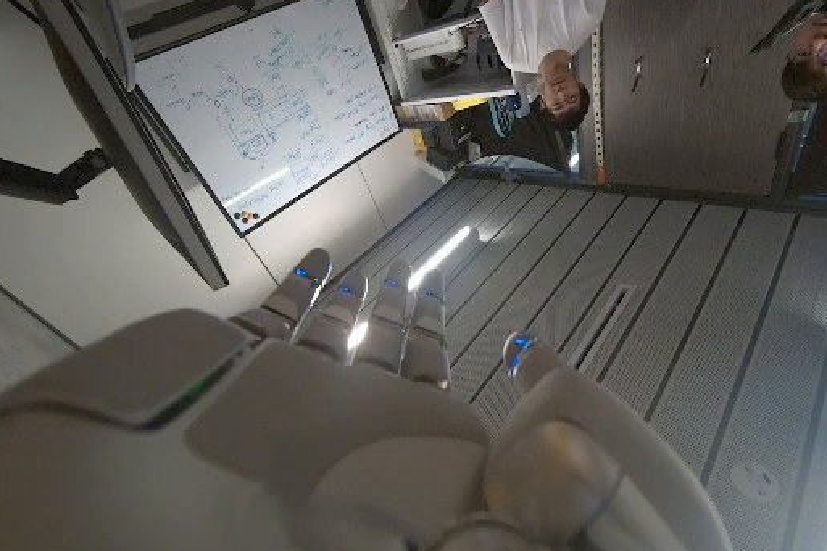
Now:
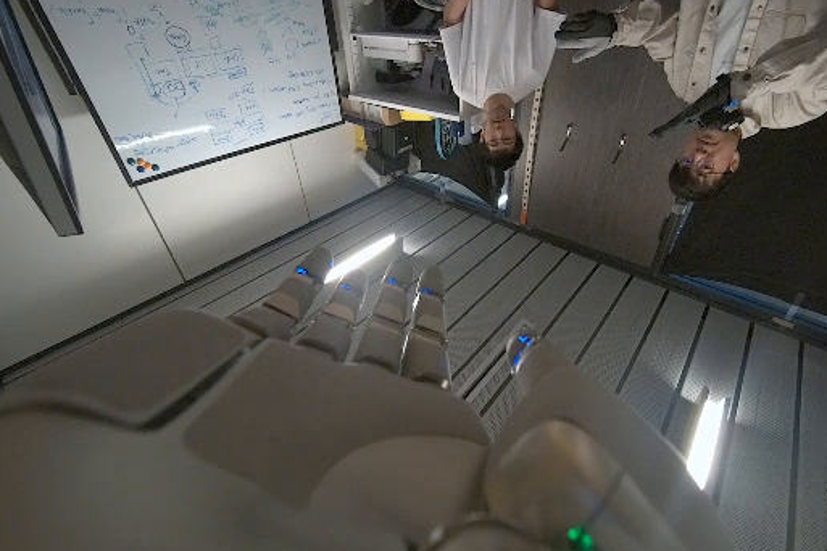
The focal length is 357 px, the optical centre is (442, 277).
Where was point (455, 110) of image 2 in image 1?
[508, 84]
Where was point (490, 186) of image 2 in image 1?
[558, 151]
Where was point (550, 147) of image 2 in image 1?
[619, 91]
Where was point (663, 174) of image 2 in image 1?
[771, 80]
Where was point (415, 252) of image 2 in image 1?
[491, 238]
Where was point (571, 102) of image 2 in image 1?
[637, 34]
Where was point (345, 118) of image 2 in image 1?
[402, 125]
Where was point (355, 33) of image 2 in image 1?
[396, 40]
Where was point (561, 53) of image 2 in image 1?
out of view
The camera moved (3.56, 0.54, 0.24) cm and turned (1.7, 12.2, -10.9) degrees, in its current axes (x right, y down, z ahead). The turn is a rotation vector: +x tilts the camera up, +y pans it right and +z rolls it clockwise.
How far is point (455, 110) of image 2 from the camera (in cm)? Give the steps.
In image 1: (508, 84)
Lens distortion: small, but non-square pixels can throw off triangulation
Depth by eye ≈ 188.2 cm
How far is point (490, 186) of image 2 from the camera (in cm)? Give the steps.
In image 1: (558, 151)
Lens distortion: small, but non-square pixels can throw off triangulation
Depth by eye ≈ 230.7 cm
